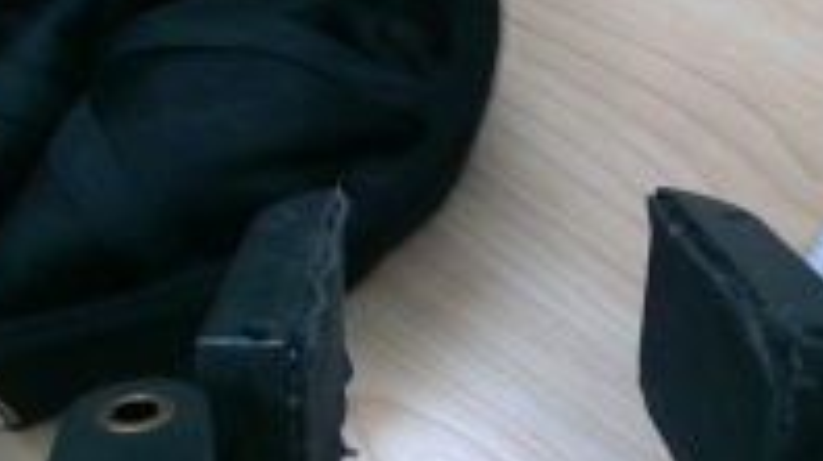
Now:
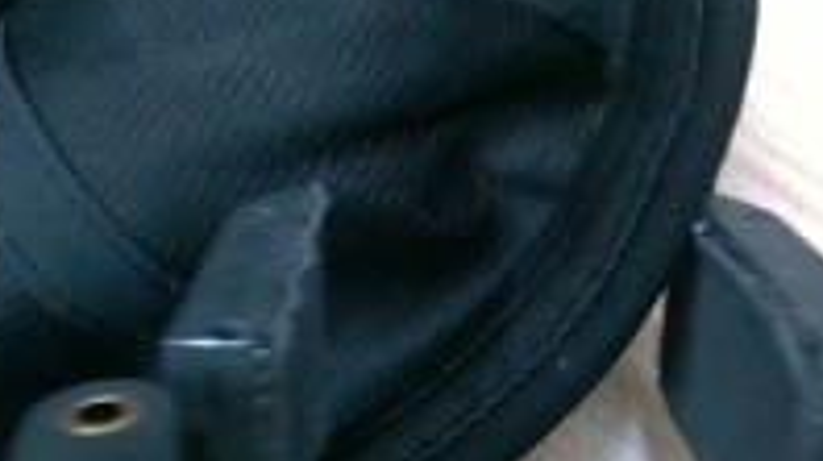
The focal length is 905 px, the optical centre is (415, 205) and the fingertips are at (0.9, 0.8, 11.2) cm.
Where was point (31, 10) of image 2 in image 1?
[104, 85]
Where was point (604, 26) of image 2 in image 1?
[430, 115]
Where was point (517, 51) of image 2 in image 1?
[377, 124]
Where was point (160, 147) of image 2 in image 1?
[175, 161]
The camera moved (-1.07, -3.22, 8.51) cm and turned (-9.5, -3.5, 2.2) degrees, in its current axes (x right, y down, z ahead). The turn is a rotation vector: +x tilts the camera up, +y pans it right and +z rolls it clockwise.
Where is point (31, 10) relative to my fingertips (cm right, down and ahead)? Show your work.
In image 1: (104, 85)
Lens distortion: small
With the camera's turn undone = (104, 85) rotated by (9.5, 3.5, -2.2) degrees = (148, -57)
Parallax in x = 148 - 31 = 117 px
Pixels from centre = 148 - 415 = -267 px
Depth = (focal length * move right - pixels from centre * move ahead) / parallax = (905 * (-1.07) - (-267) * 8.51) / 117 = (-968.35 - (-2272.17)) / 117 = 1303.82 / 117 = 11.1 cm
Right of the camera = (x - centre x) * depth / focal length = (31 - 415) * 11.1 / 905 = -4.7 cm
Down from the camera = (y - centre y) * depth / focal length = (10 - 205) * 11.1 / 905 = -2.4 cm
Offset = (right, down, depth) - fingertips = (-4.7, -2.4, 11.1) - (0.9, 0.8, 11.2) = (-5.6, -3.2, -0.1) cm
Would closing now pinch that exact spot? no
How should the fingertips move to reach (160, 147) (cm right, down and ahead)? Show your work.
In image 1: (175, 161)
Lens distortion: small
With the camera's turn undone = (175, 161) rotated by (9.5, 3.5, -2.2) degrees = (225, 18)
Parallax in y = 18 - 147 = -129 px
Pixels from centre = 18 - 205 = -187 px
Depth = (focal length * move down - pixels from centre * move ahead) / parallax = (905 * (-3.22) - (-187) * 8.51) / (-129) = (-2914.1 - (-1591.37)) / (-129) = -1322.73 / (-129) = 10.3 cm
Right of the camera = (x - centre x) * depth / focal length = (160 - 415) * 10.3 / 905 = -2.9 cm
Down from the camera = (y - centre y) * depth / focal length = (147 - 205) * 10.3 / 905 = -0.7 cm
Offset = (right, down, depth) - fingertips = (-2.9, -0.7, 10.3) - (0.9, 0.8, 11.2) = (-3.8, -1.5, -0.9) cm
Would closing now pinch that exact spot? maybe
